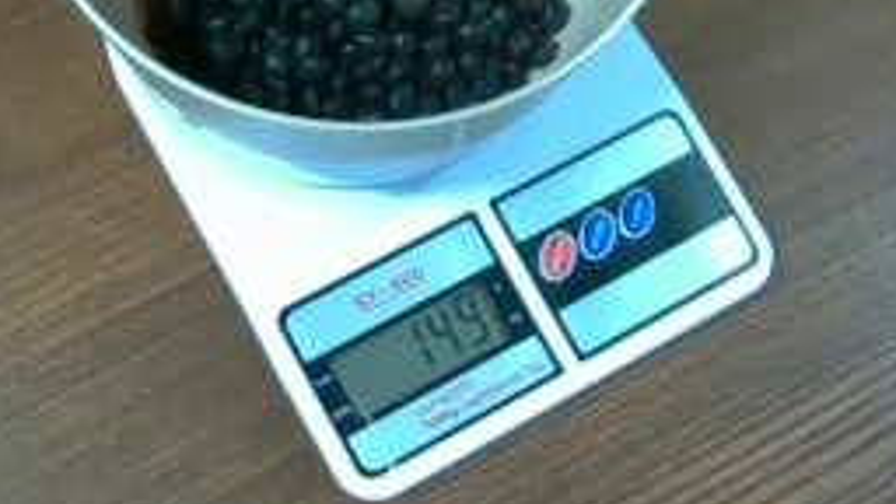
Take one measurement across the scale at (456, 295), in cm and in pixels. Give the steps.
True size ≈ 14.9 cm
Opposite edges: (236, 285), (657, 57)
Size in the image = √((657 − 236)² + (285 − 57)²) = 479 px
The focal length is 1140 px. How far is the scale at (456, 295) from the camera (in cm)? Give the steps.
Depth = focal length × true size ÷ size in the image = 1140 × 14.9 ÷ 479 = 35.5 cm
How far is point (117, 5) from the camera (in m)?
0.308
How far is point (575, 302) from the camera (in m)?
0.339
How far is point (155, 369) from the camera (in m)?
0.344
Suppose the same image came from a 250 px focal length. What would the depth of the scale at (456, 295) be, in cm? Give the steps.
Depth = focal length × true size ÷ size in the image = 250 × 14.9 ÷ 479 = 7.8 cm
